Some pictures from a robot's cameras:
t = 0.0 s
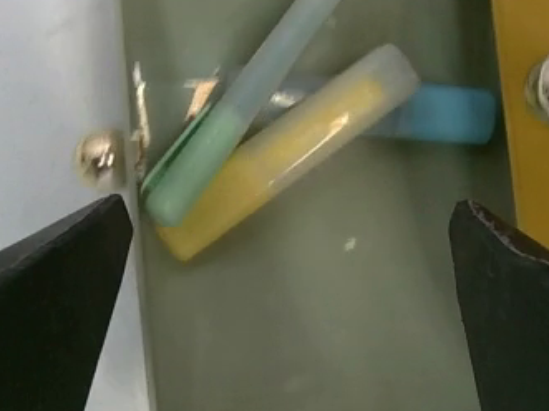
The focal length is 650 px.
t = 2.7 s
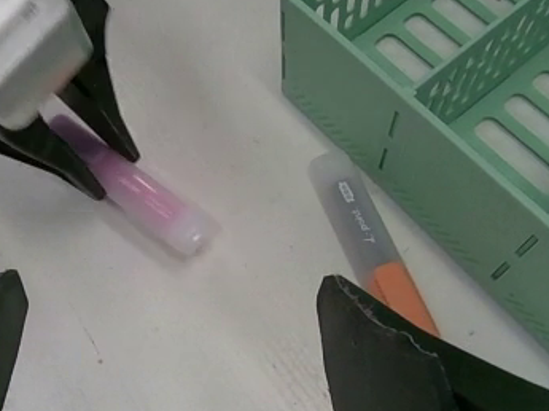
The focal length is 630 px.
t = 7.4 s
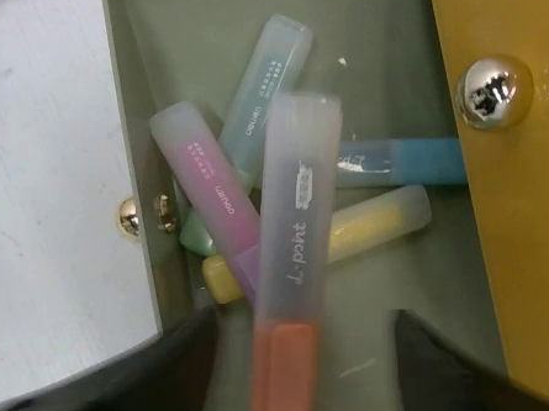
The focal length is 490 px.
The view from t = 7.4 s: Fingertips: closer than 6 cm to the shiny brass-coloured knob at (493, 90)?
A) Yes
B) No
B)
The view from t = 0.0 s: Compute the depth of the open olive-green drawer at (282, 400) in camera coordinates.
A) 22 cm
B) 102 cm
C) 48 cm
A)
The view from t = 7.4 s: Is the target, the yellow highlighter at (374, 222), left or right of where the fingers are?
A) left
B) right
B)
